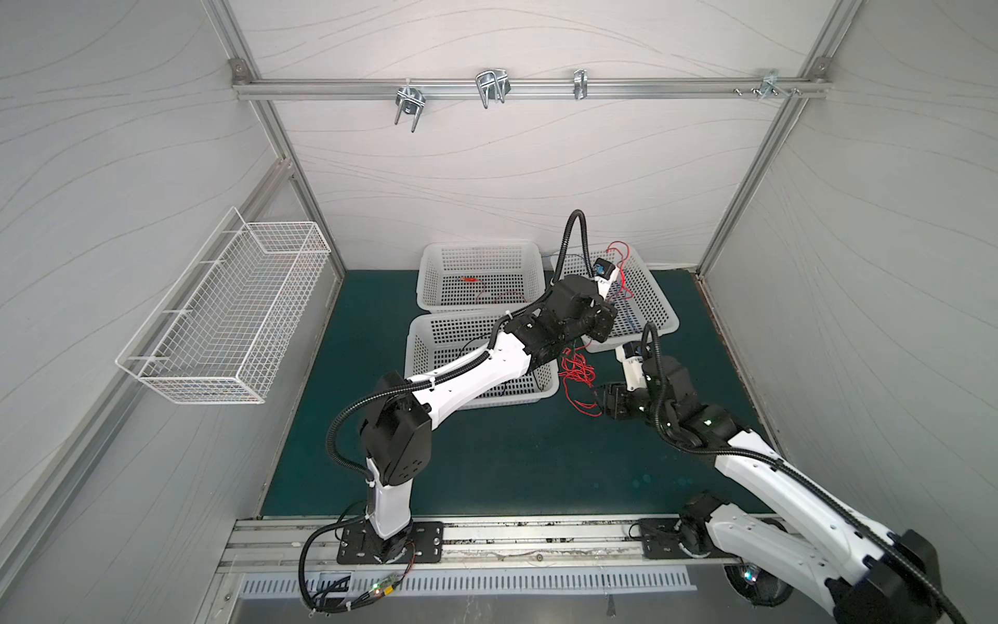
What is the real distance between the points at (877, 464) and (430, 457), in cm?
57.8
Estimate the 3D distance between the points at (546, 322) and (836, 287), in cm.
63.0
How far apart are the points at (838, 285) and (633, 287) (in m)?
0.476
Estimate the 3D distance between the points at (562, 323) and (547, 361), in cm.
6.6
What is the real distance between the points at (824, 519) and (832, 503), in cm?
2.4
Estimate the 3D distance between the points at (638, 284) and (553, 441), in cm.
53.4
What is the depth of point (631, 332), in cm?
109.1
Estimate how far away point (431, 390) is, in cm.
48.8
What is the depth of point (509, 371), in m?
0.575
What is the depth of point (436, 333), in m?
1.028
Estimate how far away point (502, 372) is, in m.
0.540
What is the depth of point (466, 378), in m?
0.514
